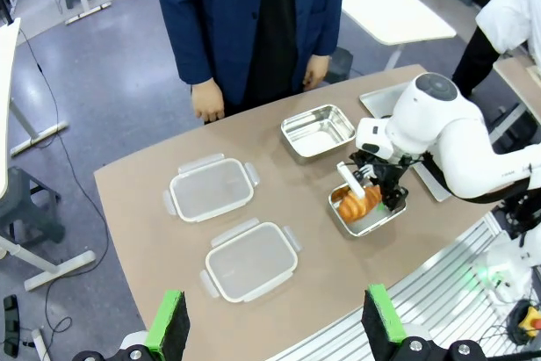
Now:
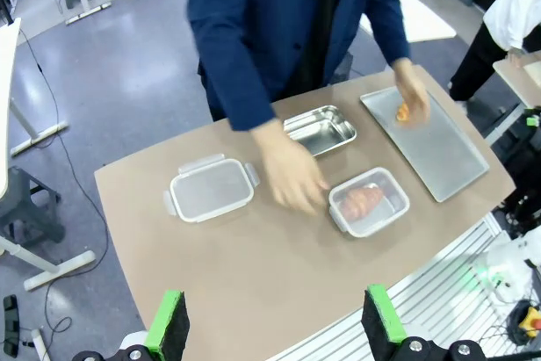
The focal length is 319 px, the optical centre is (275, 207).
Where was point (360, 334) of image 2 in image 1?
[360, 333]
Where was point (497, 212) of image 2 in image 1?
[497, 212]
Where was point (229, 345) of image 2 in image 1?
[229, 345]
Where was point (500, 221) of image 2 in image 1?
[500, 221]
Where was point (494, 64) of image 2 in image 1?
[495, 64]
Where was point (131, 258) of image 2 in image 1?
[131, 258]
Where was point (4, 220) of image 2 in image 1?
[4, 221]
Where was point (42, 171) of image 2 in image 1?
[42, 171]
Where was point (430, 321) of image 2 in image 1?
[430, 320]
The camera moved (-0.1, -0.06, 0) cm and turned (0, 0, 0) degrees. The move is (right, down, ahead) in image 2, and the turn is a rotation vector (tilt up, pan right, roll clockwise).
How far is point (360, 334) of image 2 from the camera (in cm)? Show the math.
In image 1: (360, 333)
Lens distortion: too large to triangulate
Depth ≈ 78.4 cm
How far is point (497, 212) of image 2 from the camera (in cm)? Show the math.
In image 1: (497, 212)
Lens distortion: too large to triangulate
Depth ≈ 187.4 cm
